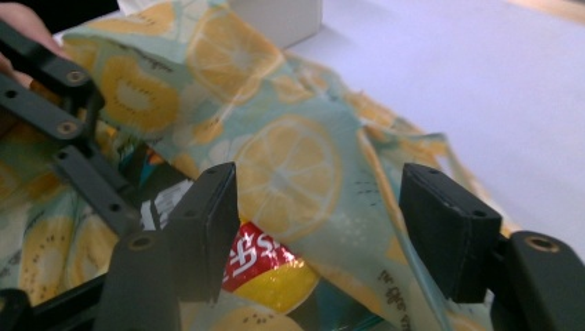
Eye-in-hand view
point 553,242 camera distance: 6.1 cm
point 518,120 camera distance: 21.6 cm
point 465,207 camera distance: 7.1 cm
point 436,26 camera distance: 29.8 cm
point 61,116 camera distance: 11.9 cm
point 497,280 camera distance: 6.6 cm
